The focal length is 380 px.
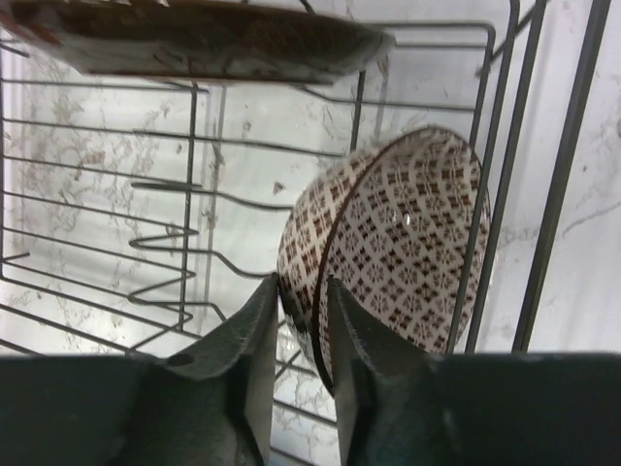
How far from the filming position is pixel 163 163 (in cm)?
28.5

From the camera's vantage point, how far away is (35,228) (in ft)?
1.124

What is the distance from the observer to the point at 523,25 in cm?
19.7

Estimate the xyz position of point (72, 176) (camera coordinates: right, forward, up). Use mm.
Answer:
(-201, 319, 49)

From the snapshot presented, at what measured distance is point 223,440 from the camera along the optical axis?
6.2 centimetres

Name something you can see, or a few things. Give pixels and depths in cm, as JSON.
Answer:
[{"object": "red-speckled bowl", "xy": [408, 244], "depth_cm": 20.7}]

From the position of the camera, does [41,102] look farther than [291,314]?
Yes

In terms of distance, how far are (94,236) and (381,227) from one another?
0.819 feet

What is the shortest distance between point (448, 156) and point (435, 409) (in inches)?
6.88

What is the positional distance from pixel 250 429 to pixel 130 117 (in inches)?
11.02

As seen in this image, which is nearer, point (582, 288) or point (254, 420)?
point (254, 420)

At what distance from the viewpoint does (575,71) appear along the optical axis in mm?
192

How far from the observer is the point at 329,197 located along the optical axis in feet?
0.467

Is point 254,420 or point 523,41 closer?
point 254,420

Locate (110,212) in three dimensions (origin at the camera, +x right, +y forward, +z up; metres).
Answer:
(-0.163, 0.308, 0.018)

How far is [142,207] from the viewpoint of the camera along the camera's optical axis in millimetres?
297

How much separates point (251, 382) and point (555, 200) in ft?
0.638

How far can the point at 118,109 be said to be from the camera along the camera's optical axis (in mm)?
295
